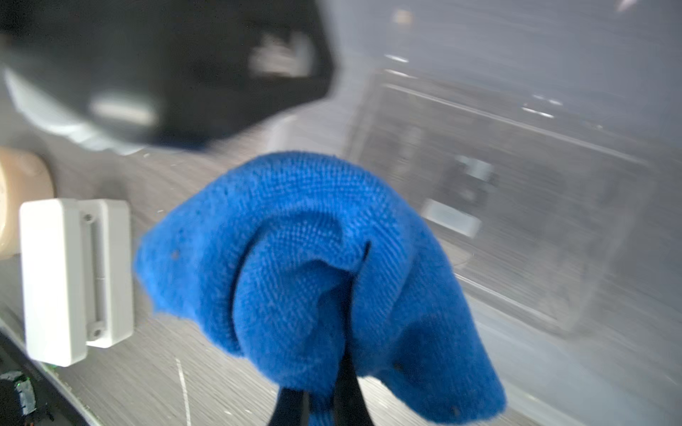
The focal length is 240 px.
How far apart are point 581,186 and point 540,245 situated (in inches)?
1.68

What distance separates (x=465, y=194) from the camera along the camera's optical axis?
17.4 centimetres

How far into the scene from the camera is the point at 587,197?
15.4 centimetres

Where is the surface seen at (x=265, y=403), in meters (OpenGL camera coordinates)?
(-0.060, -0.162, -0.220)

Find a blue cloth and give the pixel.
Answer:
(321, 266)

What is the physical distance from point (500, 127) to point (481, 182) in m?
0.038

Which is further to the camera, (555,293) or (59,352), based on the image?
(59,352)

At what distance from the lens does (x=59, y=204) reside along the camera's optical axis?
0.205m

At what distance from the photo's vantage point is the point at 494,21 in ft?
0.552

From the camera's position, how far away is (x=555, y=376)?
159 mm

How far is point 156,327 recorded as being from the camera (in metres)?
0.256

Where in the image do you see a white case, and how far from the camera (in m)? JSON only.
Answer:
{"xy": [74, 277], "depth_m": 0.211}

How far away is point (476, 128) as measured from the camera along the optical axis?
0.172 metres

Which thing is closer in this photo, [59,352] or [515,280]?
[515,280]

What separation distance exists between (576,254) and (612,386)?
0.079 metres

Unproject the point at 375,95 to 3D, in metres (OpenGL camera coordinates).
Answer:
(0.036, 0.089, -0.192)

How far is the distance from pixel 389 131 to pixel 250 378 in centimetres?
24.0

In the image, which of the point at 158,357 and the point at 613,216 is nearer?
the point at 613,216

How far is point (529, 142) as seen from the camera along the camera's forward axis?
16.3cm
